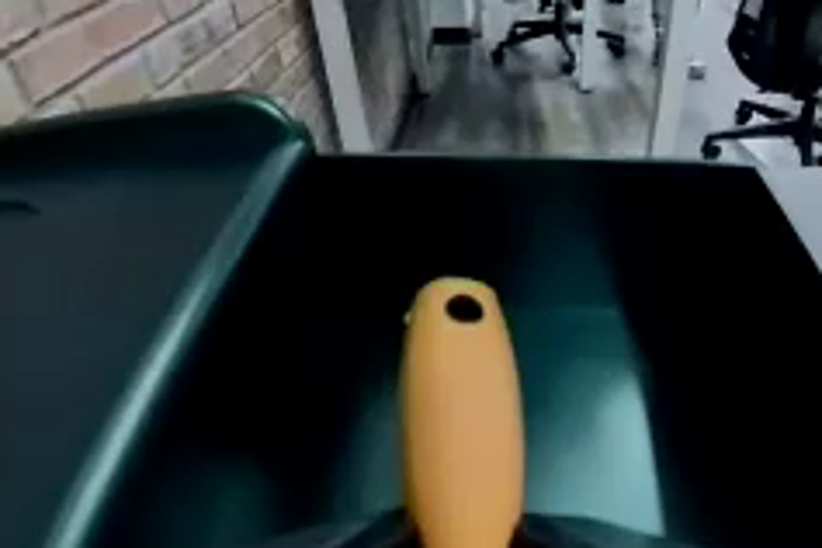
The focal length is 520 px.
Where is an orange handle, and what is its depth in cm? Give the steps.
Location: (452, 442)
Edge pixels: (407, 501), (521, 501)
Span in pixels = 521 − 407 = 114 px
True span ≈ 2.3 cm
Depth = focal length × true span / span in pixels = 520 × 2.3 / 114 = 10.5 cm
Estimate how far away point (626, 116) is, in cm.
204.6
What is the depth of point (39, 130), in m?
0.131
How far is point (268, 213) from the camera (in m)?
0.115
